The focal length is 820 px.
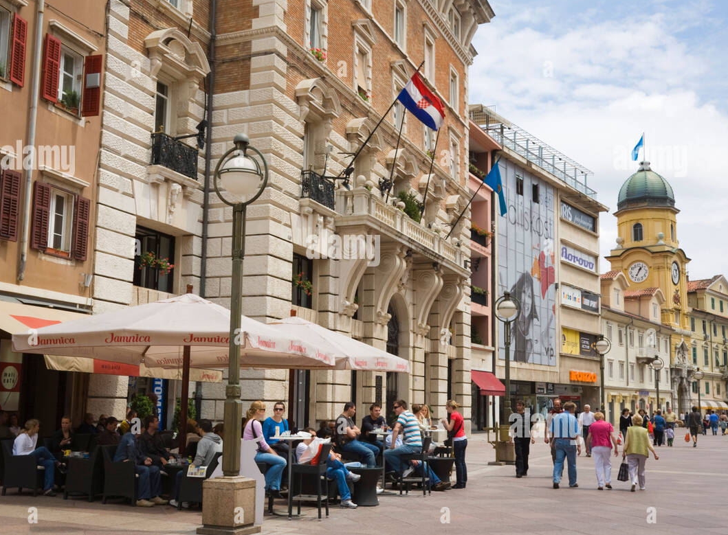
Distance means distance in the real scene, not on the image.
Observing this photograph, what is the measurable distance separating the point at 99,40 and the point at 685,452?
28185 mm

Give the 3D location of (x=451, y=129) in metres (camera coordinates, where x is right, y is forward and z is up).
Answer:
(3.88, 36.62, 6.10)

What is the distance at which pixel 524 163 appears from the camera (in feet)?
180

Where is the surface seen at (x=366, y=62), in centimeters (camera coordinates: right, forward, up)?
(7, 2838, 702)

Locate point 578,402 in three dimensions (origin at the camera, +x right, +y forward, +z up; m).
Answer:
(16.25, 62.72, -10.27)

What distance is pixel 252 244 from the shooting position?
21274mm

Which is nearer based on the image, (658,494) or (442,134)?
(658,494)

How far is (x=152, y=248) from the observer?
20180mm

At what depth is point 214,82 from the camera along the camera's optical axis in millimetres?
22236

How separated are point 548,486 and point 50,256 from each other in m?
11.4

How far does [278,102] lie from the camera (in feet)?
71.7

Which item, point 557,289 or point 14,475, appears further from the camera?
point 557,289

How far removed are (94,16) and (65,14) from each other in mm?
926

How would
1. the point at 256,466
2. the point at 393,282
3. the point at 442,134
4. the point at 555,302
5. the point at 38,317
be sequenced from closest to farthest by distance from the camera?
the point at 256,466 < the point at 38,317 < the point at 393,282 < the point at 442,134 < the point at 555,302

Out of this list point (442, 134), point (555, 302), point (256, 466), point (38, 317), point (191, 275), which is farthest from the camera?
point (555, 302)

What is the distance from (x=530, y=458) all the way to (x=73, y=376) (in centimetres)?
1717

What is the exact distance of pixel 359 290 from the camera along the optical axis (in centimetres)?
2715

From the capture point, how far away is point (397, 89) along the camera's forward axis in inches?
1213

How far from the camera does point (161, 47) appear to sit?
19454 millimetres

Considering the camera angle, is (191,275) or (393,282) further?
(393,282)

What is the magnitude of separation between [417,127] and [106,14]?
16.6 metres

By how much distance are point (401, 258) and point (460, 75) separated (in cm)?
1470

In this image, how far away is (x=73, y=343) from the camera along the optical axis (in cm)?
1165
